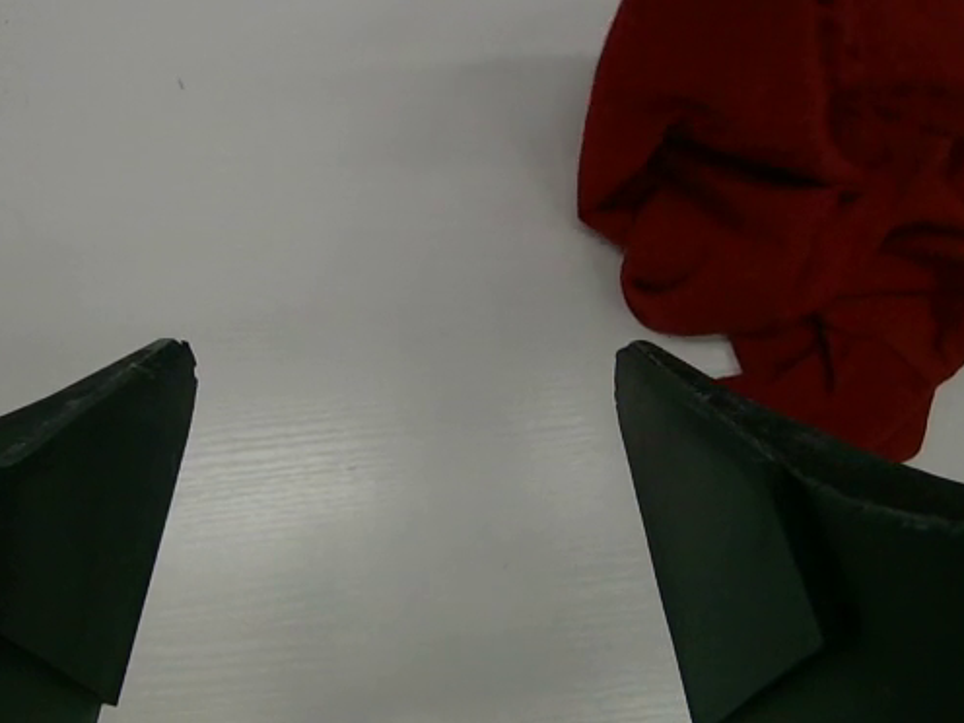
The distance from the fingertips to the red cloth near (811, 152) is twenty-six centimetres.
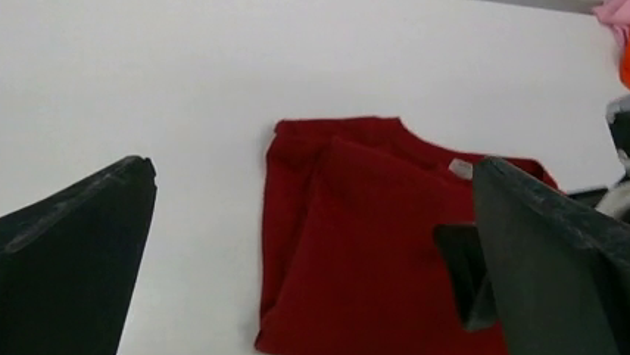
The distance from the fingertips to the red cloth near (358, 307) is thirty-three centimetres.
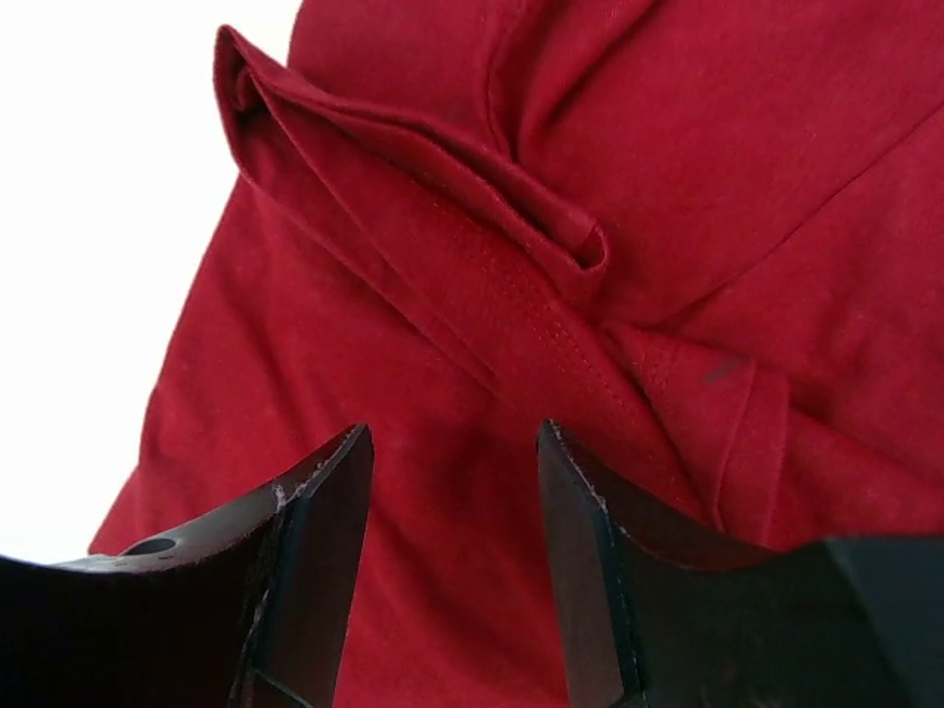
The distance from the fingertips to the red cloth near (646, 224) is seven centimetres.
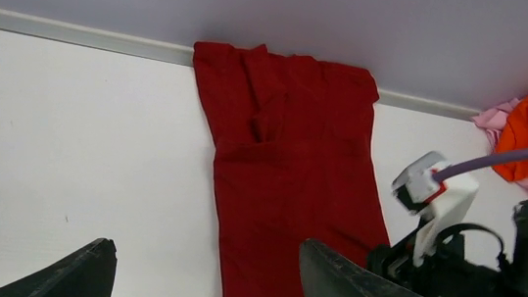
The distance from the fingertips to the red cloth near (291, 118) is forty-two centimetres.
